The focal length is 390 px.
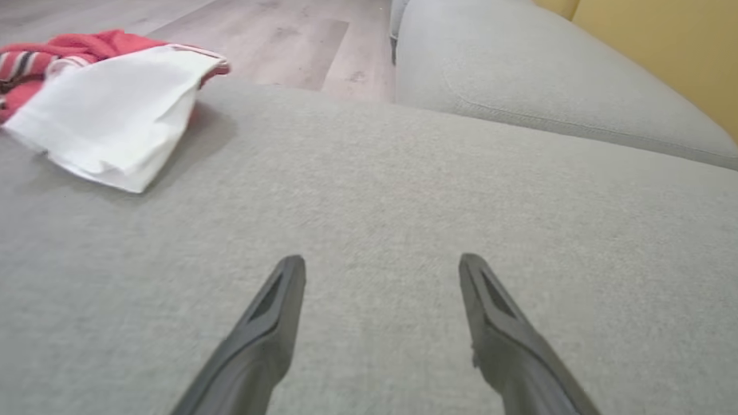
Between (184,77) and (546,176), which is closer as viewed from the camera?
(184,77)

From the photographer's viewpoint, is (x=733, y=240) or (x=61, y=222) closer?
(x=61, y=222)

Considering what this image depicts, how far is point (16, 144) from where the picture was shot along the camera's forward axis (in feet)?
0.876

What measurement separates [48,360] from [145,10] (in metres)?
2.185

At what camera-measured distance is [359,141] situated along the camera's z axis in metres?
0.319

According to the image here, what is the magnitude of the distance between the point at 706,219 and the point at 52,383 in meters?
0.431

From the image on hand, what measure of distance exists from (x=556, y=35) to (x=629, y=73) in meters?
0.234

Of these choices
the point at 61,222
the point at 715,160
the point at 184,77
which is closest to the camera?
the point at 61,222

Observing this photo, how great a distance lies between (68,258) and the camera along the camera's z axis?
19.1 centimetres

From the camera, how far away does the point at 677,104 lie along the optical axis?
0.696 meters

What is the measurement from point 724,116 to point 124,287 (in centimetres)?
100.8

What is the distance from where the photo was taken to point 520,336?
7.4cm

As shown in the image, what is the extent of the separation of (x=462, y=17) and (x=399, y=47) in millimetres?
443

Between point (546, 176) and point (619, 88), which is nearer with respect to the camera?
point (546, 176)

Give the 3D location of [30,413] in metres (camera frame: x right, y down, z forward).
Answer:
(-0.126, 0.077, 0.137)

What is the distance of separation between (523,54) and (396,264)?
665 millimetres

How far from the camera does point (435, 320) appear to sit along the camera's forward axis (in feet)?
0.616

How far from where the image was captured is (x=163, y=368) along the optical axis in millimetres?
155

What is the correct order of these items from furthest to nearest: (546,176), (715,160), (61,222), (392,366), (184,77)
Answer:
(715,160), (546,176), (184,77), (61,222), (392,366)

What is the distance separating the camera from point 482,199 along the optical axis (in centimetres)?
27.2

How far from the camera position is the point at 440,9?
106.3 centimetres

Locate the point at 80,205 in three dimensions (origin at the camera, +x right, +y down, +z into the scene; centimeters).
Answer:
(-16.2, -0.1, 22.0)

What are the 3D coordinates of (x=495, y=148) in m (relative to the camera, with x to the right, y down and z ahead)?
(0.114, -0.052, 0.349)
